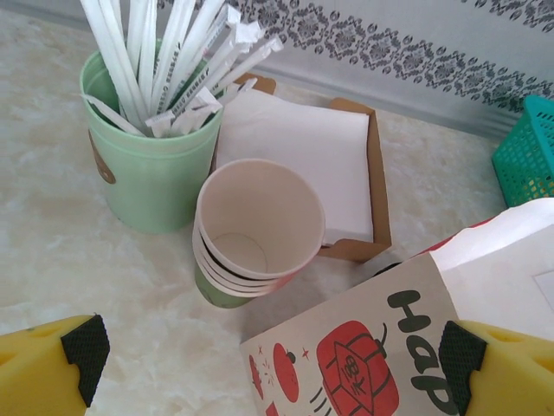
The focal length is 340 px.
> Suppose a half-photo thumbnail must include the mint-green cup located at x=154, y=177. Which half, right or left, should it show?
left
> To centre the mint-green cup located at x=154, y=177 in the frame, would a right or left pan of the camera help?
left
